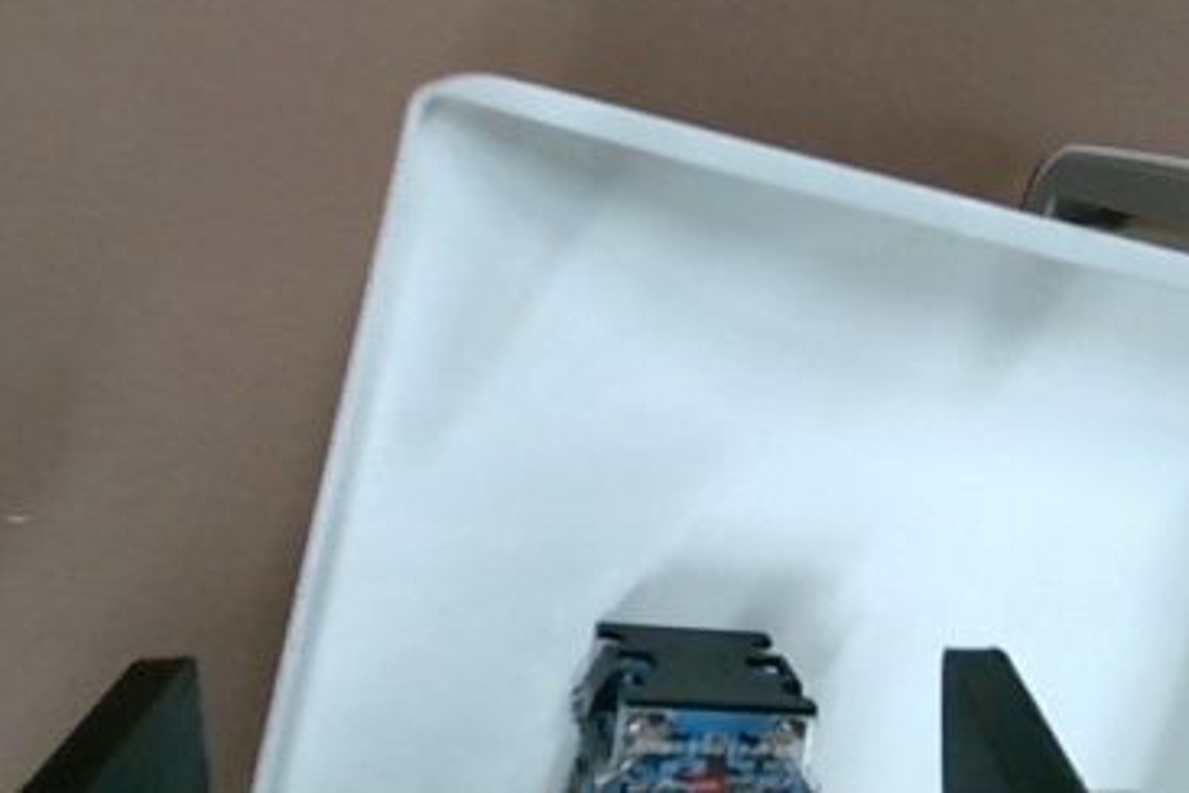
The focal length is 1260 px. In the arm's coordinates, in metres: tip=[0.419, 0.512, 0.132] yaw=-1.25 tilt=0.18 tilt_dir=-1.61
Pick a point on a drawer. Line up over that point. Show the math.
Drawer: pixel (485, 375)
Going straight down, the gripper lands at: (534, 501)
Error right in the image ≈ -0.008 m
Error up in the image ≈ 0.024 m
Image right, in the arm's axes = (cos(yaw), sin(yaw)) = (cos(-1.25), sin(-1.25)) = (0.315, -0.949)
Image up, in the arm's axes = (-sin(yaw), cos(yaw)) = (0.949, 0.315)
Move = error right × image right + error up × image up = -0.008 × (0.315, -0.949) + 0.024 × (0.949, 0.315) = (0.020, 0.015) m
New position = tip + move = (0.419, 0.512) + (0.020, 0.015) = (0.439, 0.527) m
Length of the move = √(0.020² + 0.015²) = 0.025 m
Already lined up (within 0.02 m)? 0.025 ≥ 0.02, so no
